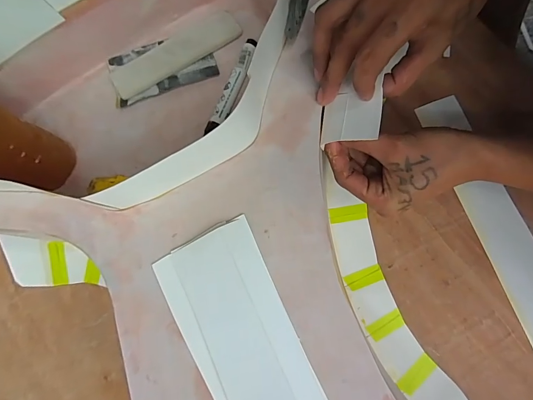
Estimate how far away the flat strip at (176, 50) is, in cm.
37.3
